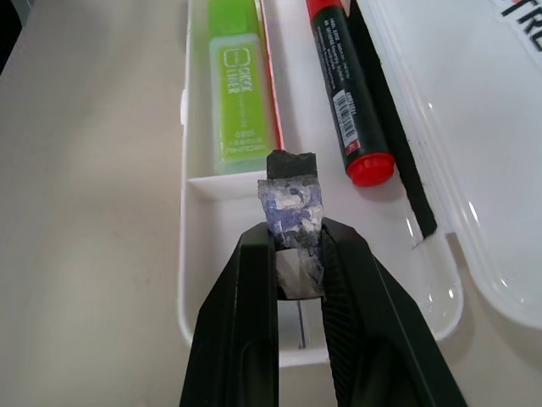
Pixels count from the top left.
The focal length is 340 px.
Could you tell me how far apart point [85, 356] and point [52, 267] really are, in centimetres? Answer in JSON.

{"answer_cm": 3.8}

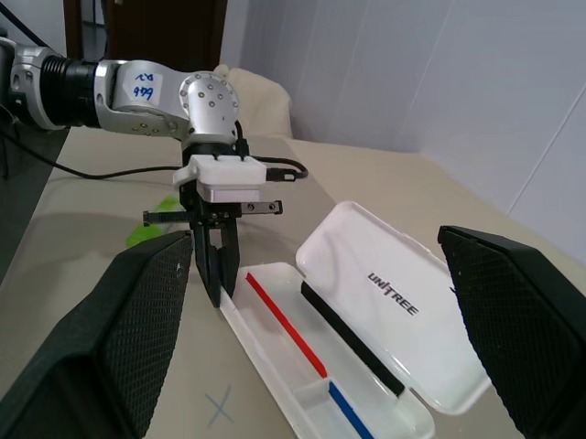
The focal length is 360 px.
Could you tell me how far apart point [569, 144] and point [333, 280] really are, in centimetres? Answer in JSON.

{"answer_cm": 57.2}

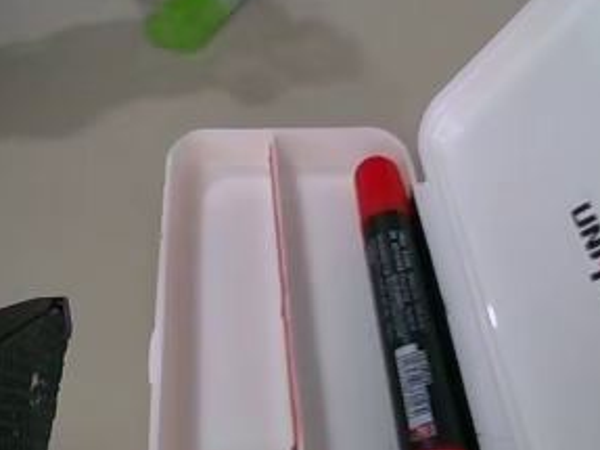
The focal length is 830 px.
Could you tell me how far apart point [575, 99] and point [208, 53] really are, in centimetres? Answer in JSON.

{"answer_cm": 17.9}

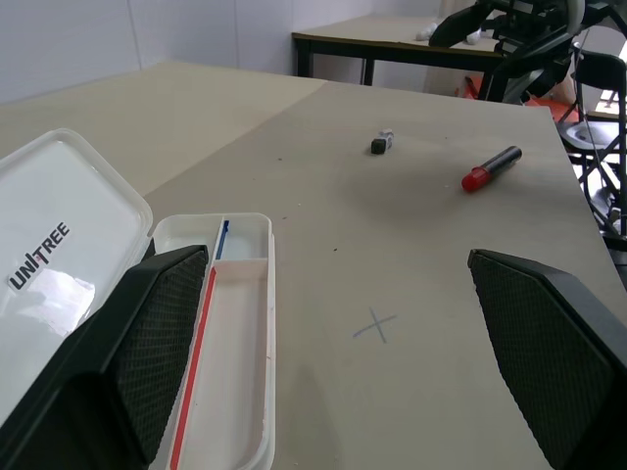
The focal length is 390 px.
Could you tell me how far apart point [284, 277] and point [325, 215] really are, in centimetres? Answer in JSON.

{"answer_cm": 8.6}

